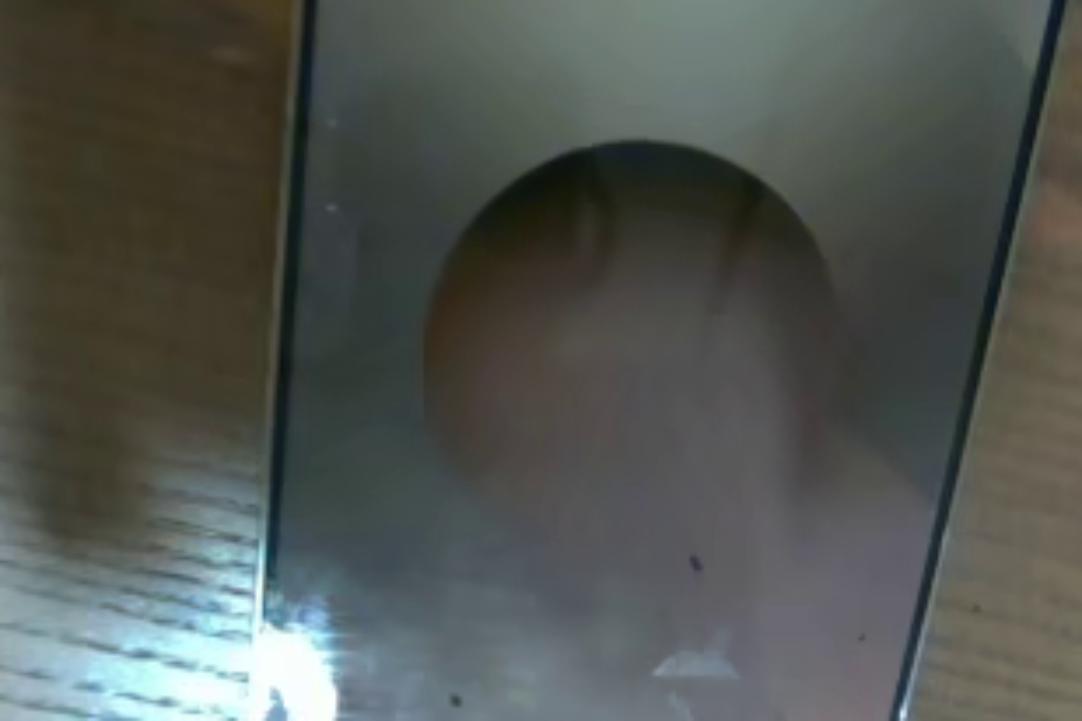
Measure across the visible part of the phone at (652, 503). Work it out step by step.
True size ≈ 7.5 cm
Opposite edges: (270, 476), (944, 524)
Size in pixels = √((944 − 270)² + (524 − 476)²) = 676 px
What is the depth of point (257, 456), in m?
0.134
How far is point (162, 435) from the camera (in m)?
0.133
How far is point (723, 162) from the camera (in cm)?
11.6
